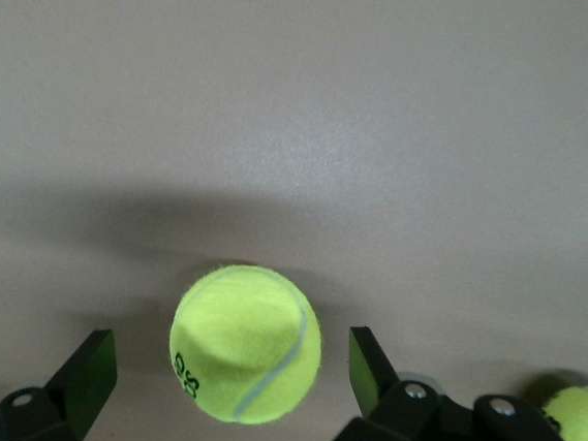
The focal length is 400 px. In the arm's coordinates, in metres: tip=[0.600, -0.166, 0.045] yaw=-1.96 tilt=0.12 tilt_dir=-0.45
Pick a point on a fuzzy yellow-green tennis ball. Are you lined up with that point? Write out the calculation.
Fuzzy yellow-green tennis ball: pixel (565, 409)
Going straight down, the gripper lands at: (233, 344)
Error right in the image ≈ 0.158 m
Error up in the image ≈ -0.044 m
Image right, in the arm's axes = (cos(yaw), sin(yaw)) = (cos(-1.96), sin(-1.96)) = (-0.379, -0.925)
Image up, in the arm's axes = (-sin(yaw), cos(yaw)) = (0.925, -0.379)
Move = error right · image right + error up · image up = 0.158 · (-0.379, -0.925) + (-0.044) · (0.925, -0.379) = (-0.101, -0.129) m
New position = tip + move = (0.600, -0.166) + (-0.101, -0.129) = (0.499, -0.295) m
Length of the move = √((-0.101)² + (-0.129)²) = 0.164 m
Lined up (within 0.02 m)? 0.164 ≥ 0.02, so no
